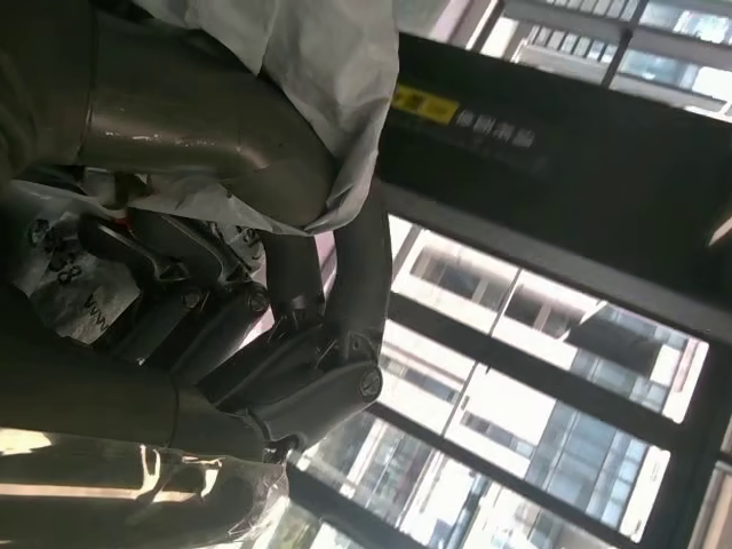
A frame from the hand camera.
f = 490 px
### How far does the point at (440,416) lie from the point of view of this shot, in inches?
The camera is 113.8 in from the point at (440,416).

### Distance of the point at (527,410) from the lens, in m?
Approximately 2.843 m.

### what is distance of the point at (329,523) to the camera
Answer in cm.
Estimated at 266.5 cm.

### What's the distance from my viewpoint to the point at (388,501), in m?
I'd say 2.717 m.

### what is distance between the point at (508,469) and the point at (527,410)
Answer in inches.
Straight line: 13.7 in.

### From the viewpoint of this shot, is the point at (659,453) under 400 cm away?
yes

